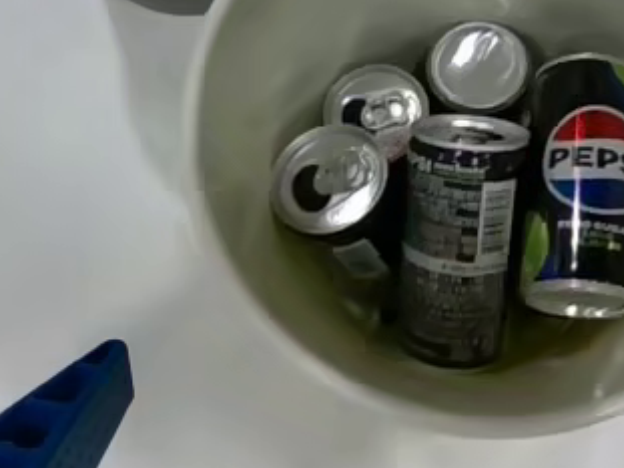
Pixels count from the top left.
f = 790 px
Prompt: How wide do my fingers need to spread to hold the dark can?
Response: 1.8 in.

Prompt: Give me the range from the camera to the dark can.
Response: 13.0 in.

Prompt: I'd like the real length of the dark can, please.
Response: 4.3 in.

